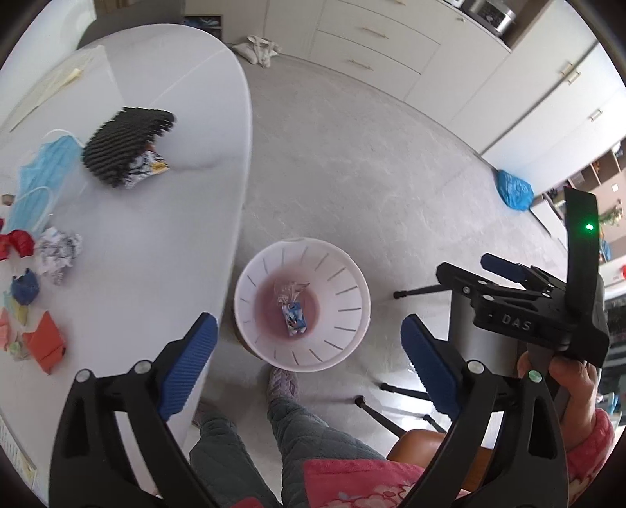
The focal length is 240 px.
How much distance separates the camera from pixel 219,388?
Approx. 0.797 m
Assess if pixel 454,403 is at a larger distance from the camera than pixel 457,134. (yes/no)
No
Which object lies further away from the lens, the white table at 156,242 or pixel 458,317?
Pixel 458,317
